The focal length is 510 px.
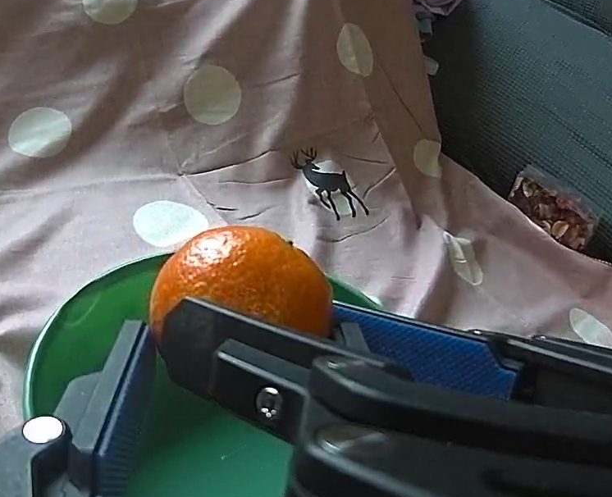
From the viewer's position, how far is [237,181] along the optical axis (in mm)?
527

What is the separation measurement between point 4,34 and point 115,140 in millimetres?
189

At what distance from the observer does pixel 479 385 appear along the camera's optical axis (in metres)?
0.11

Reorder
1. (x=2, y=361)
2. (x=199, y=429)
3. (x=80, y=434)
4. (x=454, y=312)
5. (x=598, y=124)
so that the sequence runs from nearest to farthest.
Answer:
(x=80, y=434), (x=2, y=361), (x=199, y=429), (x=454, y=312), (x=598, y=124)

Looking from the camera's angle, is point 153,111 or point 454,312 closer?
point 454,312

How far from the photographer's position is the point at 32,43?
474 mm

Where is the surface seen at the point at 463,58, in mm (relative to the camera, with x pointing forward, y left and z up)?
(722, -253, 290)

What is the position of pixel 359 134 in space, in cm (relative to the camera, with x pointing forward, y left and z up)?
(59.4, -6.6, 13.5)

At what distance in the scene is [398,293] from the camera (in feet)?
1.51

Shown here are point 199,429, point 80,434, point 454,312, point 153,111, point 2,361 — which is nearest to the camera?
point 80,434

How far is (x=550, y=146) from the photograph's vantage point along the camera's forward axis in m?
0.63

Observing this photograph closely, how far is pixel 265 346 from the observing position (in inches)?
3.38

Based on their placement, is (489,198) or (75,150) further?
(489,198)

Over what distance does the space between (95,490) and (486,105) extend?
0.72 metres

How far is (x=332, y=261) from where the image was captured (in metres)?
0.47

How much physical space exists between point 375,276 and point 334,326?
0.35 metres

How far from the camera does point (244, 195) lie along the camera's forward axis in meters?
0.51

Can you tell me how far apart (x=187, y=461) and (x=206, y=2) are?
20.63 inches

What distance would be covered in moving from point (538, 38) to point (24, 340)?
2.590 ft

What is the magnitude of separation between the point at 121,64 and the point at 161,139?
4.18 inches

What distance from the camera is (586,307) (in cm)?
54.8

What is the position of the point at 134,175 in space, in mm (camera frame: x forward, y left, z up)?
(484, 172, 73)

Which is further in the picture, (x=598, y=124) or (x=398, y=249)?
(x=598, y=124)
